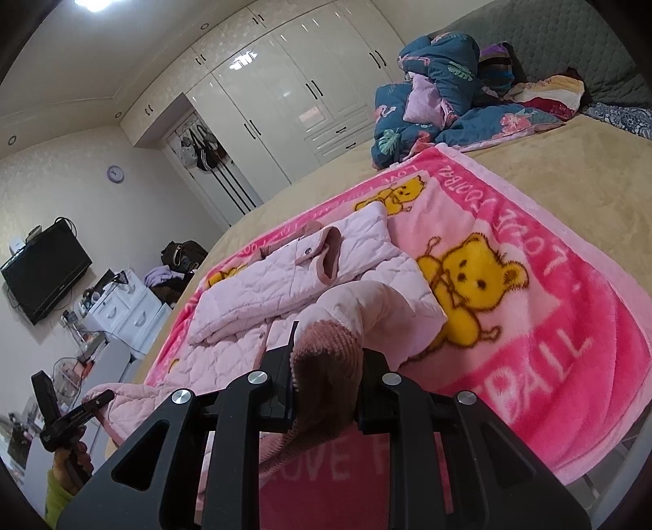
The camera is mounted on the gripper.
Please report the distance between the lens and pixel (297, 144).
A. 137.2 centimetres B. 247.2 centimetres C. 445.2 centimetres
B
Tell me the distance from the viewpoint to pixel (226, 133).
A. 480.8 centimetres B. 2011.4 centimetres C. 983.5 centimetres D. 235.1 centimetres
D
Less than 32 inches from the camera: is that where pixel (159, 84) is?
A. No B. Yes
A
